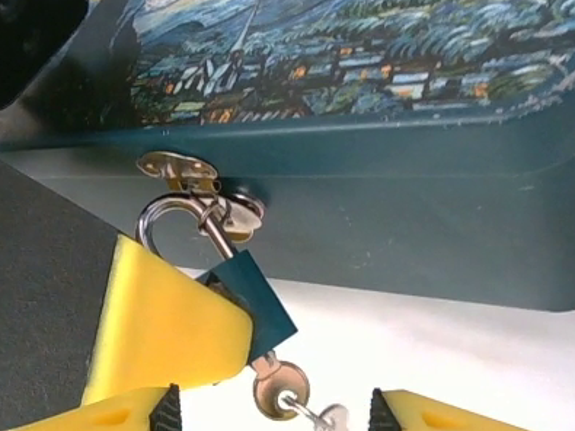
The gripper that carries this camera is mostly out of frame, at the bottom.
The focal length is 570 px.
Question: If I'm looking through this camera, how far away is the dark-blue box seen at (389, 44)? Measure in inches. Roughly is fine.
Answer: 4

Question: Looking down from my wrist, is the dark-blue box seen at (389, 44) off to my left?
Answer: No

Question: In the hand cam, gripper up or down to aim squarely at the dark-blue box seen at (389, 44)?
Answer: up

